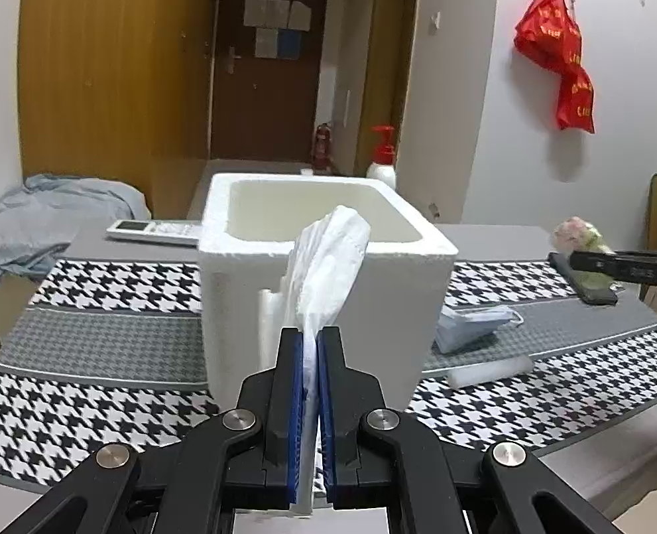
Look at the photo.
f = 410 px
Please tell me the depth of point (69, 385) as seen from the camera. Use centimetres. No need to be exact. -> about 31 centimeters
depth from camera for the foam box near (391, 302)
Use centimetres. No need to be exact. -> about 28 centimeters
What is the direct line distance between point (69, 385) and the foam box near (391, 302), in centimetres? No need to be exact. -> about 30 centimeters
